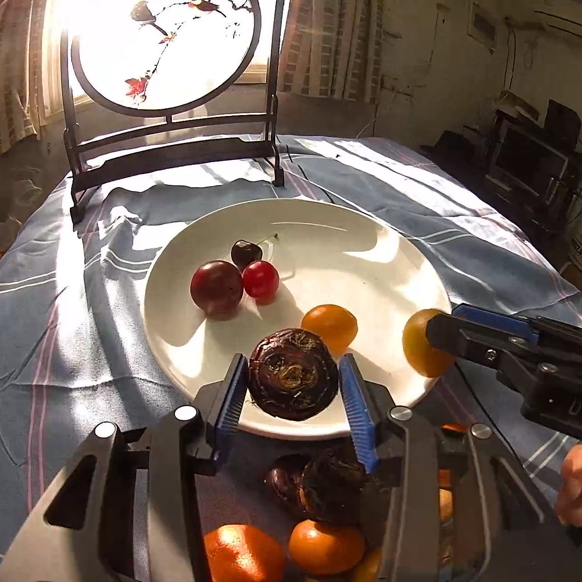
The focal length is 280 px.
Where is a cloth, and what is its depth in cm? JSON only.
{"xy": [57, 300], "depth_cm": 21.0}
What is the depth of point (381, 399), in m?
0.088
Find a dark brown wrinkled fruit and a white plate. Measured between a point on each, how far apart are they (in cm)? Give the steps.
Dark brown wrinkled fruit: pixel (294, 370), depth ≈ 10.9 cm
White plate: pixel (331, 253), depth ≈ 28.6 cm
Difference in the image plane ≈ 8.4 cm
Depth difference = 28.6 - 10.9 = 17.7 cm
Distance = √(difference in the image plane² + depth difference²) = √(8.4² + 17.7²) = 19.6 cm
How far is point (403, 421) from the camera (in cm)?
7.2
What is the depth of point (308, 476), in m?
0.110
